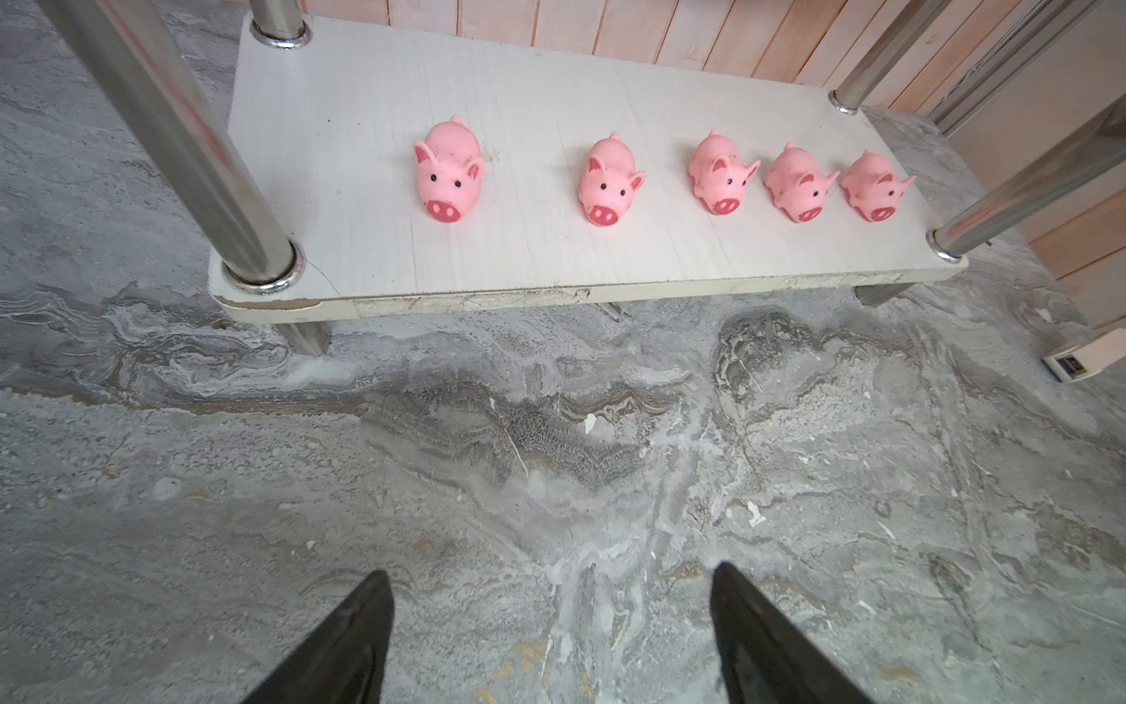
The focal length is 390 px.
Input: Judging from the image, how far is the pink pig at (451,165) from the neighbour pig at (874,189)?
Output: About 0.294 m
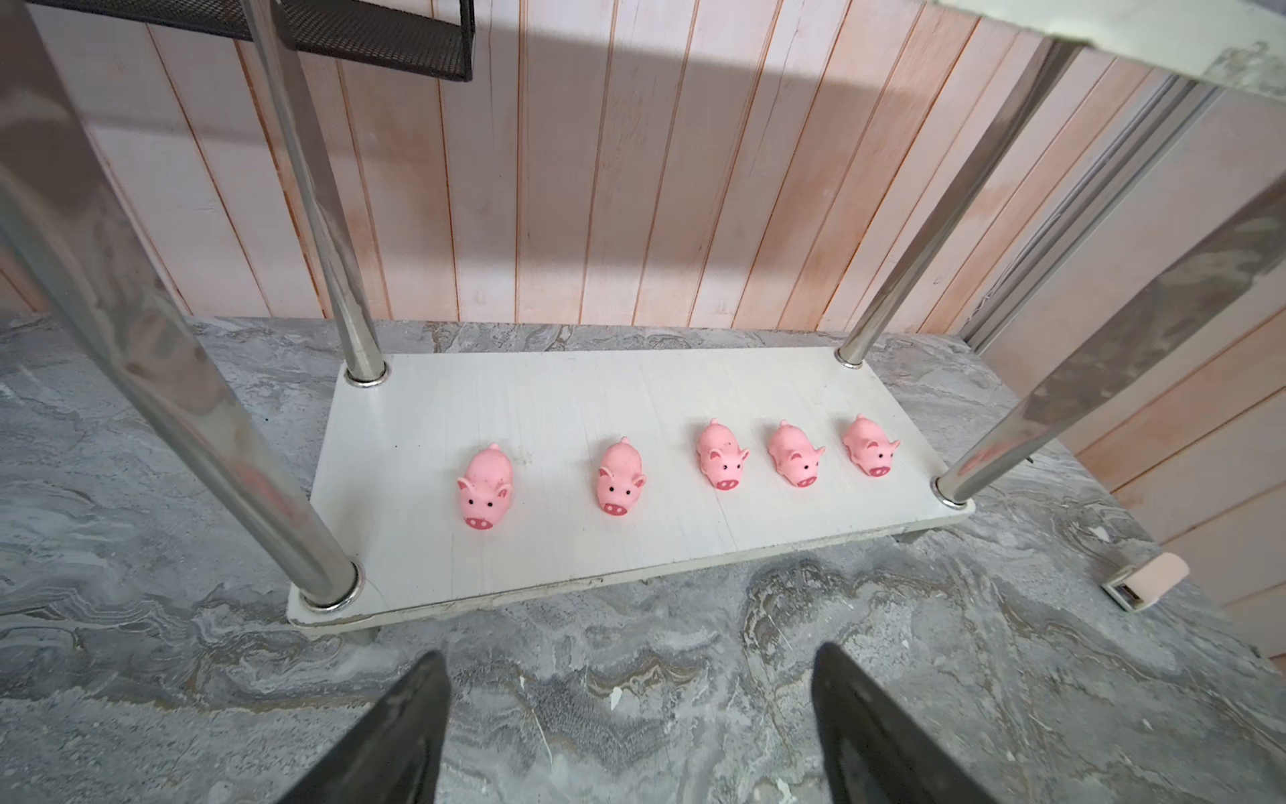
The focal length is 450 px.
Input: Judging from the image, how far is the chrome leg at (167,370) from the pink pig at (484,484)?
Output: About 0.161 m
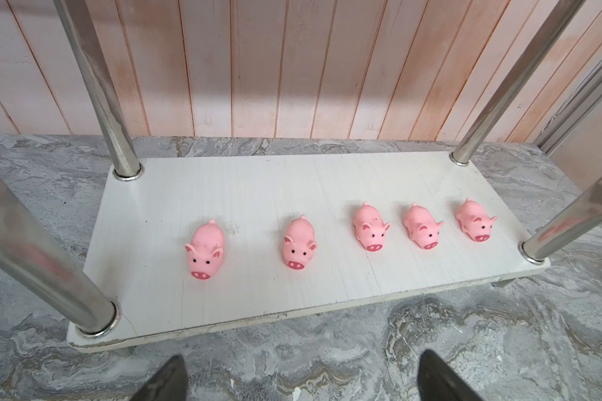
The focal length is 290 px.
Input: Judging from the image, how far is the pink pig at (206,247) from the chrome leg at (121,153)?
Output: About 0.140 m
